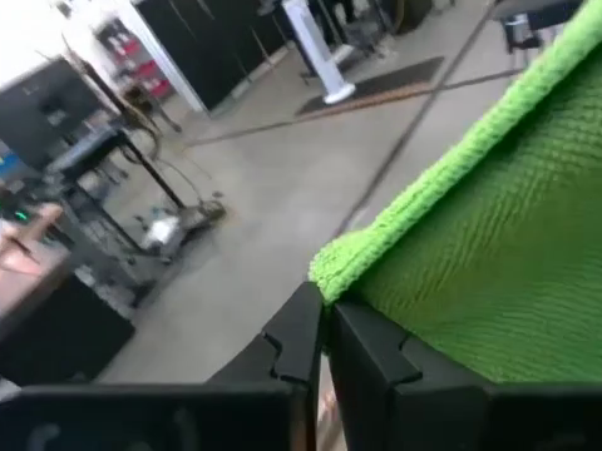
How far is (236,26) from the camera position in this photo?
4538 mm

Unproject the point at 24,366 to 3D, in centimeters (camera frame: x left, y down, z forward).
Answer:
(148.4, 75.7, 209.4)

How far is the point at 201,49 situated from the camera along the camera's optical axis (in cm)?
446.5

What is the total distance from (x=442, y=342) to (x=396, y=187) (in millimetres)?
2287

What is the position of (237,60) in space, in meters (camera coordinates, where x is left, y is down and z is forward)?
(0.737, -1.907, 4.678)

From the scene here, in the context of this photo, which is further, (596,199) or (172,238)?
(172,238)

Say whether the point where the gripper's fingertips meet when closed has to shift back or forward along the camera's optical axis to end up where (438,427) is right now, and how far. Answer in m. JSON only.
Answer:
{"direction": "back", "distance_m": 0.065}

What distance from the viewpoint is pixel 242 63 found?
4711 millimetres

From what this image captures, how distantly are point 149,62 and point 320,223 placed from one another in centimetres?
318.4

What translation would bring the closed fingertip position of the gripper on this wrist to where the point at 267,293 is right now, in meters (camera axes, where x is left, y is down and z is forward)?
(0.186, 0.345, 2.056)

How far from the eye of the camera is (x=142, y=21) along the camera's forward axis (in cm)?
413.7

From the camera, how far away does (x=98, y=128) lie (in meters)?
2.69

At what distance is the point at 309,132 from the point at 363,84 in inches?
28.38

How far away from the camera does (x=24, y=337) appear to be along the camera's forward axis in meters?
2.08

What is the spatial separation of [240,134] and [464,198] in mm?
4355

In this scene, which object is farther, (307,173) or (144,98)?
(144,98)

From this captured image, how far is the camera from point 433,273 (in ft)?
0.34

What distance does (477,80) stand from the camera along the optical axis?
8.937ft

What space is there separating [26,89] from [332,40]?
9.254ft

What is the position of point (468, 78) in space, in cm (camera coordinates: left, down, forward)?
(-114.1, -100.7, 281.4)

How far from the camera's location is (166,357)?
2.19 m

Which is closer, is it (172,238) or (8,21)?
(172,238)

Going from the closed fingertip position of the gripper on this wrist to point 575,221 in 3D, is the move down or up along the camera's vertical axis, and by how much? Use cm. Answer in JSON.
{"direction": "up", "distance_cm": 2.1}

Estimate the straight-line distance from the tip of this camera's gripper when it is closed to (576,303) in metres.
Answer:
0.07

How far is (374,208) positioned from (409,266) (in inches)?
87.45

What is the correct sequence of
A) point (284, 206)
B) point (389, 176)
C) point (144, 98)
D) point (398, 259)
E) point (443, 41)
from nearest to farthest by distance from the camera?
point (398, 259) → point (389, 176) → point (284, 206) → point (443, 41) → point (144, 98)

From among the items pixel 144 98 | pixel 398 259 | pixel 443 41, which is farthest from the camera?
pixel 144 98
